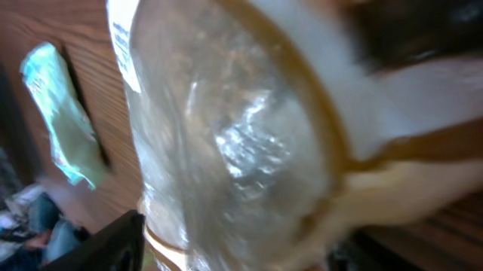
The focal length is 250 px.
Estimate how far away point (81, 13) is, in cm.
16.0
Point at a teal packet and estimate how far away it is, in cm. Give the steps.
Pixel: (74, 146)
Edges: (46, 124), (83, 110)
Apparent size = √((83 − 46)² + (124 − 110)²) = 40 px
Real size ≈ 3.4 cm
Distance = focal length × real size ÷ apparent size = 250 × 3.4 ÷ 40 = 21.2 cm
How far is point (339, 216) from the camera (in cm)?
9.0
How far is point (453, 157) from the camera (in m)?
0.06
